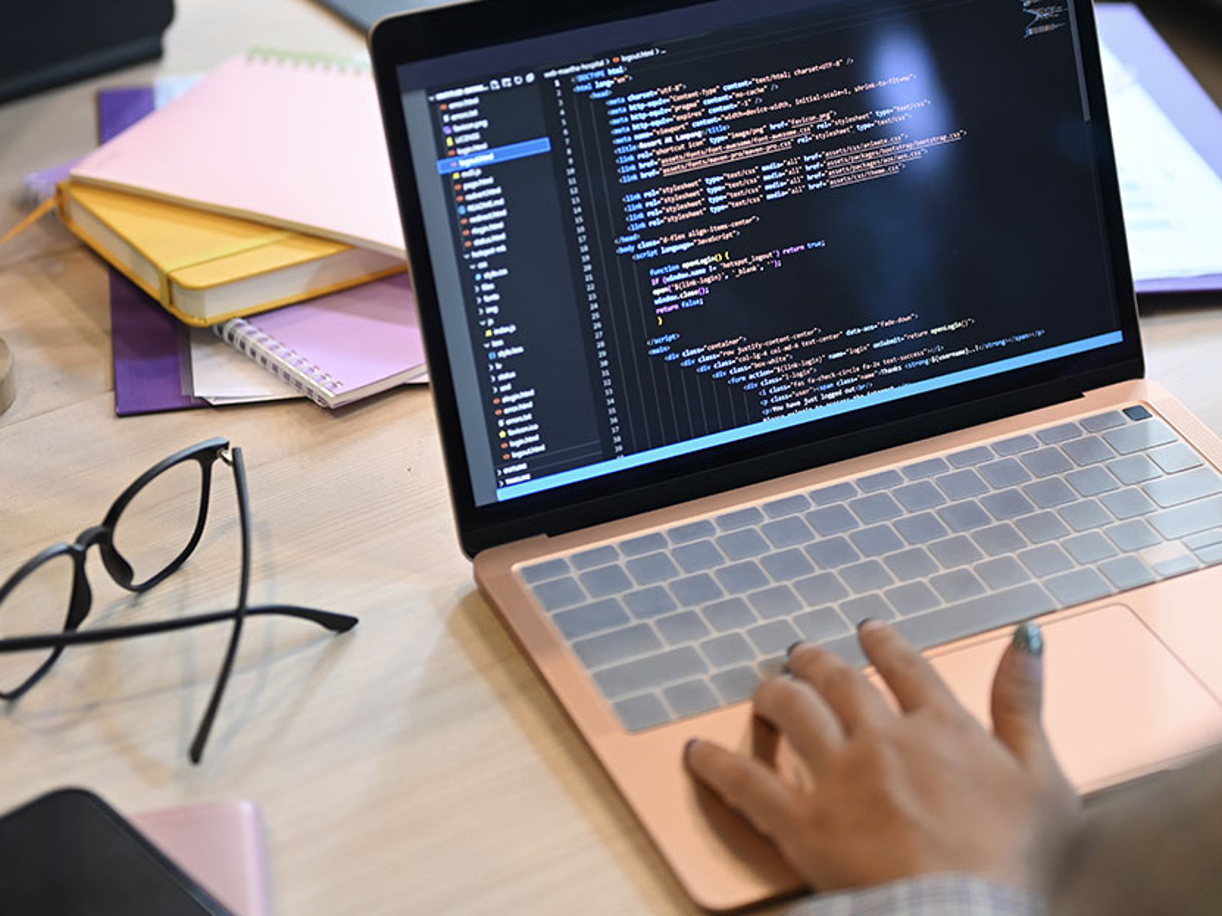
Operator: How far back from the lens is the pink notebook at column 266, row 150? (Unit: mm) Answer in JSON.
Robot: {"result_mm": 1241}
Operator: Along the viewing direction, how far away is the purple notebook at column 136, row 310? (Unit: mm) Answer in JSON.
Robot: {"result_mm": 1185}
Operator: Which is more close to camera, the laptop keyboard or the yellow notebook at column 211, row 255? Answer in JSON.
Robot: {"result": "laptop keyboard"}
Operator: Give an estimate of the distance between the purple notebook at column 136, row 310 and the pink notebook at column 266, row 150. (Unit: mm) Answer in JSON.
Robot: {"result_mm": 113}
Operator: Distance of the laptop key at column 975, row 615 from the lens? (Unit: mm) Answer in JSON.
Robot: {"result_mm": 977}
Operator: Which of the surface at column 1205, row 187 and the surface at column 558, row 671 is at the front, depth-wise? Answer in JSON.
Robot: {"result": "surface at column 558, row 671"}
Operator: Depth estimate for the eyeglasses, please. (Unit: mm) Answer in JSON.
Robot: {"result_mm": 1029}
